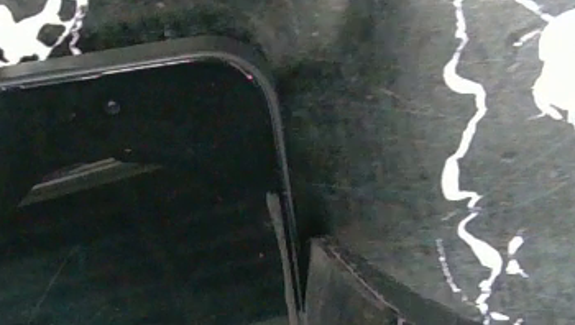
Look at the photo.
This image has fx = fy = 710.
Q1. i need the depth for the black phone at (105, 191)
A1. 5.1 inches

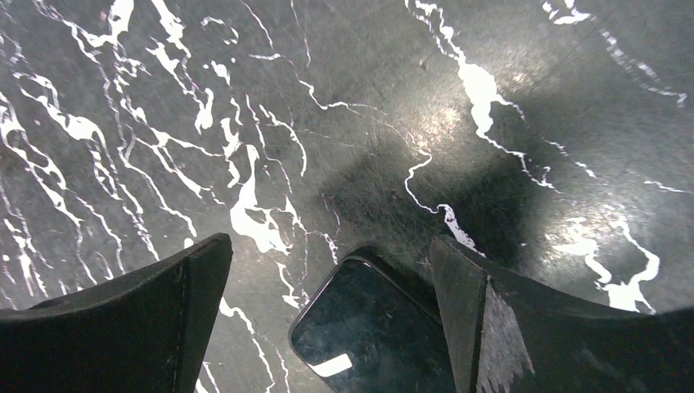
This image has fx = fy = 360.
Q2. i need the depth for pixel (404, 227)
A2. 6.3 inches

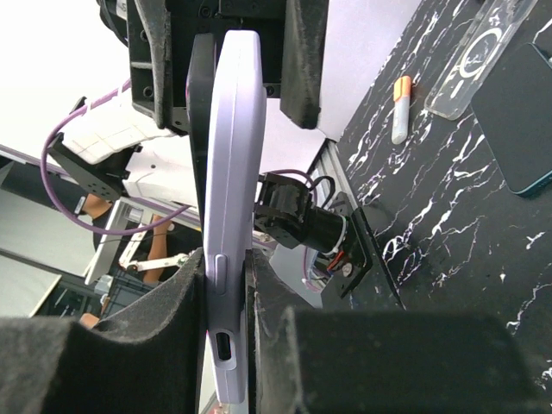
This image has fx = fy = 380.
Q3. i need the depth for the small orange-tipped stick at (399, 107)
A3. 21.4 inches

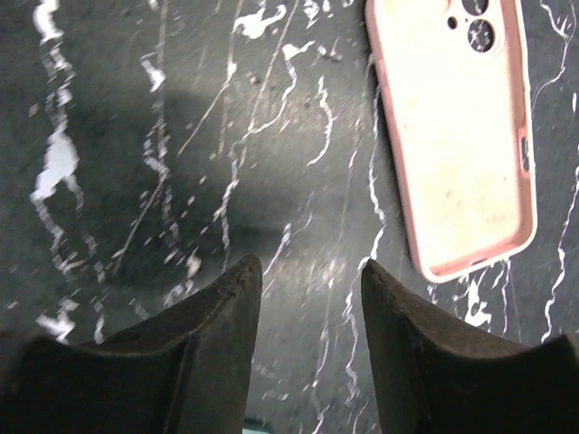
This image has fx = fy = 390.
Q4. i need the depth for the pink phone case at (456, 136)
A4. 7.7 inches

